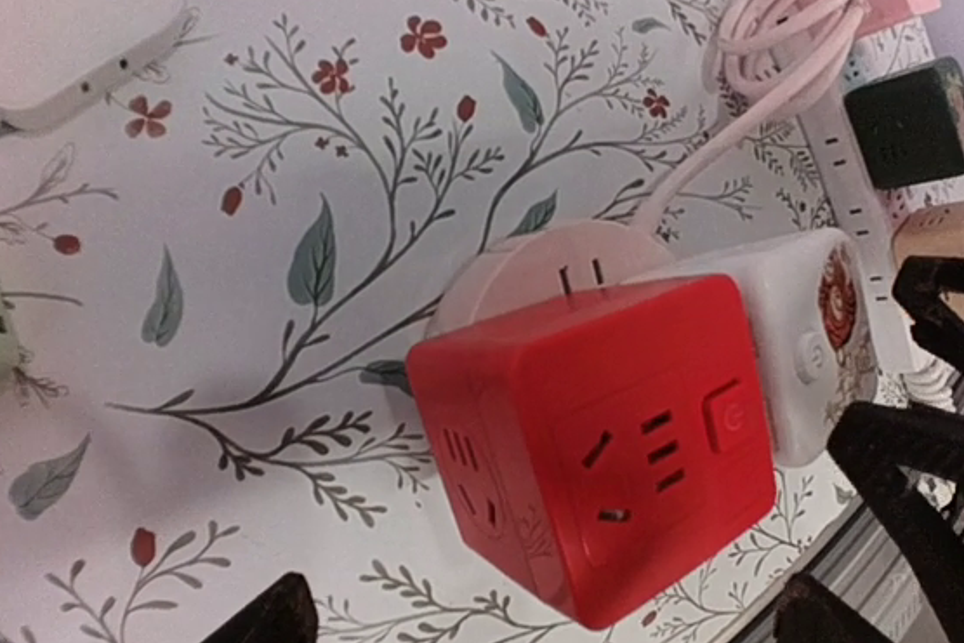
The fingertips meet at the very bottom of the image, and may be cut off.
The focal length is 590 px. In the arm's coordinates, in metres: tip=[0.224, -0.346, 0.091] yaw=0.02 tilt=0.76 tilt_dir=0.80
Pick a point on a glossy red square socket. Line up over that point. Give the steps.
Glossy red square socket: at (594, 421)
Spot straight below the gripper: (380, 502)
Offset right in the image ≈ 0.012 m
Offset up in the image ≈ 0.034 m
Image right, in the arm's axes = (cos(yaw), sin(yaw)) = (cos(0.02), sin(0.02)) = (1.000, 0.020)
Image up, in the arm's axes = (-sin(yaw), cos(yaw)) = (-0.020, 1.000)
Move = offset right × image right + offset up × image up = 0.012 × (1.000, 0.020) + 0.034 × (-0.020, 1.000) = (0.011, 0.034) m
Target = tip + move = (0.224, -0.346) + (0.011, 0.034) = (0.235, -0.312) m
Length of the move = √(0.011² + 0.034²) = 0.036 m
Lined up to begin with (within 0.02 m)? 0.036 ≥ 0.02, so no
